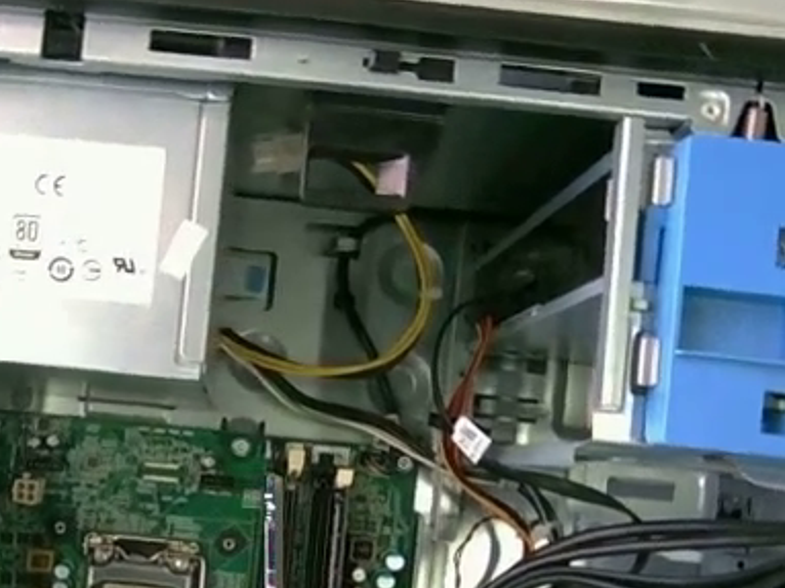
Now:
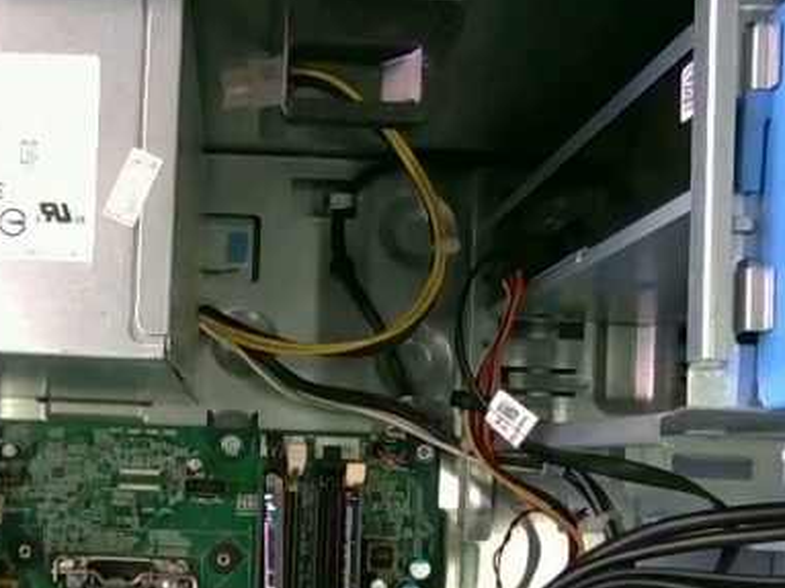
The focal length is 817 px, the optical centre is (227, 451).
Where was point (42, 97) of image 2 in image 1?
[118, 177]
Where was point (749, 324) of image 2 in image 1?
[640, 380]
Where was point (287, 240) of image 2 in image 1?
[299, 275]
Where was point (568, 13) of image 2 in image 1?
[525, 130]
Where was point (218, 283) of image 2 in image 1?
[237, 308]
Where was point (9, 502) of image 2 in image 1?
[49, 485]
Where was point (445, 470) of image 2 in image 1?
[422, 479]
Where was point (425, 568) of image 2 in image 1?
[399, 561]
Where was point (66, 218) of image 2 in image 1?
[132, 270]
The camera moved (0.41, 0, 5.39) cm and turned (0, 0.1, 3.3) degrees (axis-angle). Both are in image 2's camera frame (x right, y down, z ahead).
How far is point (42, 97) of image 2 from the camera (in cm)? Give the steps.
In image 1: (118, 177)
Lens distortion: small
Without the rotation = (118, 177) rotated by (0, -0.1, -3.3) degrees = (101, 184)
Disparity in y = 184 − 97 = 87 px
Pixels from centre = 184 − 451 = -267 px
Depth = (focal length × move down − pixels from centre × move ahead) / disparity = (817 × 0 − (-267) × 5.39) / 87 = (0 − (-1439.13)) / 87 = 1439.13 / 87 = 16.5 cm
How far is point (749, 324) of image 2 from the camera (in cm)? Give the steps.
In image 1: (640, 380)
Lens distortion: small
Without the rotation = (640, 380) rotated by (0, -0.1, -3.3) degrees = (633, 356)
Disparity in x = 633 − 749 = -116 px
Pixels from centre = 633 − 227 = 406 px
Depth = (focal length × move right − pixels from centre × move ahead) / disparity = (817 × 0.41 − 406 × 5.39) / (-116) = (334.97 − 2188.34) / (-116) = -1853.37 / (-116) = 16.0 cm
